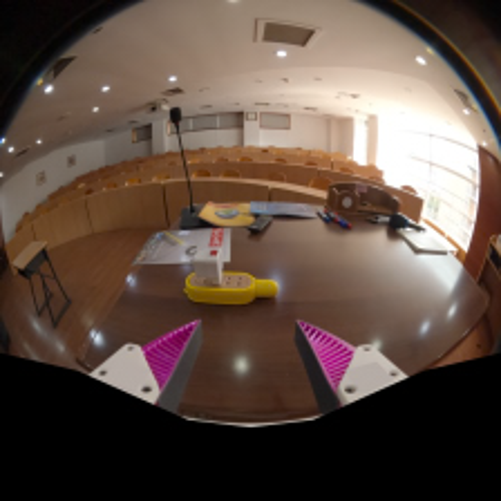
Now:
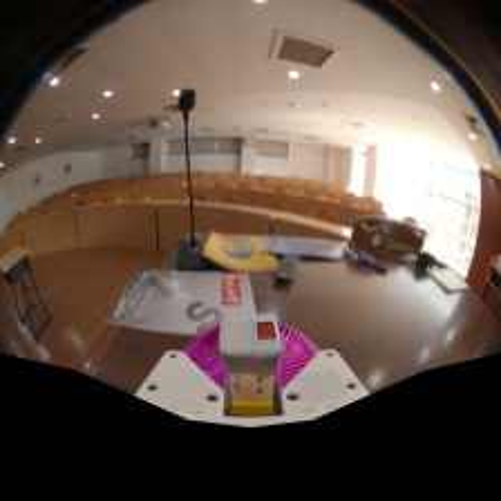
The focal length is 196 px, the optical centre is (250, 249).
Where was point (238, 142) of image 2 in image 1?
[240, 115]
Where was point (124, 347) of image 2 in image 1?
[144, 275]
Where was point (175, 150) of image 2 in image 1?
[177, 130]
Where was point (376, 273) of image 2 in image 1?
[341, 229]
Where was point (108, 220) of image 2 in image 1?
[118, 203]
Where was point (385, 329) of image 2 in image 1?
[328, 265]
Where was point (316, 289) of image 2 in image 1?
[279, 237]
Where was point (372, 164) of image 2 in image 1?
[373, 134]
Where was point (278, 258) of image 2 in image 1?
[256, 217]
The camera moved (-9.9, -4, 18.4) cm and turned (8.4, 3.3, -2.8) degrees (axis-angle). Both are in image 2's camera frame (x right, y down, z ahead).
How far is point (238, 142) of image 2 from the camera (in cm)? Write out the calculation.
In image 1: (240, 115)
Lens distortion: too large to triangulate
Estimated depth ≈ 637.2 cm
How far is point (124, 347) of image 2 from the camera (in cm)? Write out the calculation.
In image 1: (144, 275)
Lens distortion: too large to triangulate
Estimated depth ≈ 22.7 cm
